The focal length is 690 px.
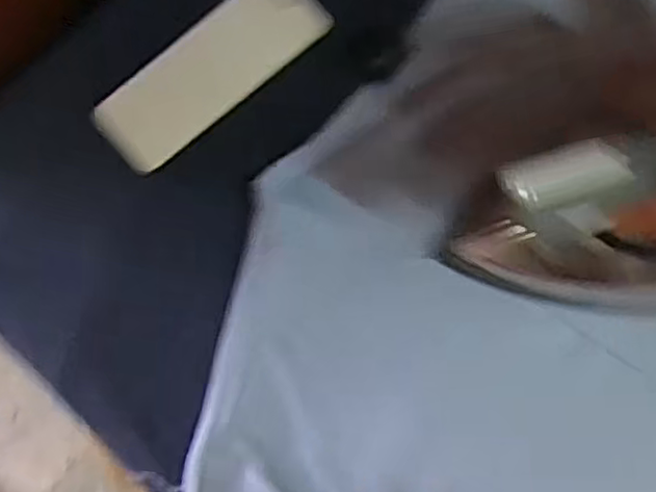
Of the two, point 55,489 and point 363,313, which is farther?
point 55,489

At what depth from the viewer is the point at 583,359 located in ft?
1.095

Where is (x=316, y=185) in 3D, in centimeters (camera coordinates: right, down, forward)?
(-0.6, -3.0, 33.8)

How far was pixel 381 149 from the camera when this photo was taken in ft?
1.134

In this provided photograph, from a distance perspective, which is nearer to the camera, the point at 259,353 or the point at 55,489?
the point at 259,353

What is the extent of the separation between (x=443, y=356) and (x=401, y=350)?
2.1 cm

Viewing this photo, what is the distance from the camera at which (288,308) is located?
0.330m

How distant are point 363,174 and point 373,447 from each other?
0.434 ft

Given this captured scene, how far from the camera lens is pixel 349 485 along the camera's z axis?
324 millimetres

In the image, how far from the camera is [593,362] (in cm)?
33.3

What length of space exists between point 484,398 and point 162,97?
0.220 meters

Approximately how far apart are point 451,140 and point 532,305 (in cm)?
9.2

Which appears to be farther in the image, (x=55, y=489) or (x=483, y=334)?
(x=55, y=489)

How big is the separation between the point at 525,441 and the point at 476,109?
16.5 centimetres

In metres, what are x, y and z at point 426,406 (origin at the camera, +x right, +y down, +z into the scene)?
(0.048, 0.077, 0.333)

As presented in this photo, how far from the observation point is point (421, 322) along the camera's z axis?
1.112ft

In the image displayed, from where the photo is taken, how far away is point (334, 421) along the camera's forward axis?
0.328m

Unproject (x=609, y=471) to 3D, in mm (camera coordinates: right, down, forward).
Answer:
(132, 105, 323)

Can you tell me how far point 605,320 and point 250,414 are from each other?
7.00 inches

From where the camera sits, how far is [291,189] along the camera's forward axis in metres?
0.335

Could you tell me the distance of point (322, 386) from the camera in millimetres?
329
